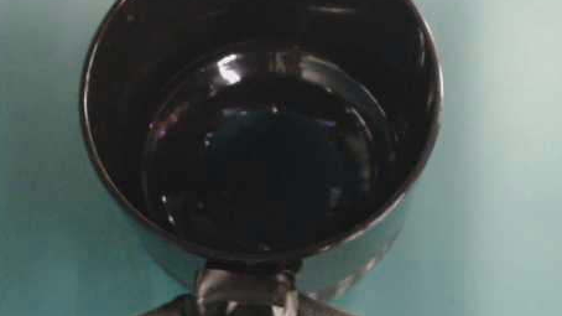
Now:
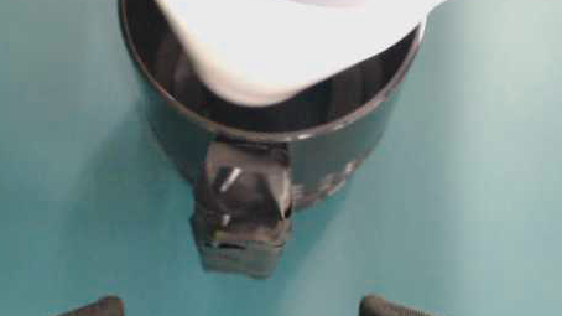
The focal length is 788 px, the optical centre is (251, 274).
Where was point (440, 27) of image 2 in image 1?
[452, 92]
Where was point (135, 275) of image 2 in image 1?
out of view
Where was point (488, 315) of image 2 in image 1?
out of view
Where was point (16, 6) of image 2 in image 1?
out of view
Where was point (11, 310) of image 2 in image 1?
out of view
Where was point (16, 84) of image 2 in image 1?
out of view
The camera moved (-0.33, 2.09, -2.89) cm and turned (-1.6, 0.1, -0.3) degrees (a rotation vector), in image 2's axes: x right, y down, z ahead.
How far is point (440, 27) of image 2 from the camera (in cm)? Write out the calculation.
Match in image 1: (452, 92)
Lens distortion: small
Corrected for the turn = (452, 92) rotated by (1.6, -0.1, 0.3) degrees = (453, 70)
Shift in y = 70 - 27 = 43 px
Pixels from centre = 70 - 274 = -204 px
Depth = (focal length * move down - pixels from centre * move ahead) / shift = (788 * 2.09 - (-204) * (-2.89)) / 43 = (1646.92 - 589.56) / 43 = 1057.36 / 43 = 24.6 cm
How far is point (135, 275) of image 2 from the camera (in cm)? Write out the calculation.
Match in image 1: out of view, so can't triangulate
Depth ~ 22.6 cm
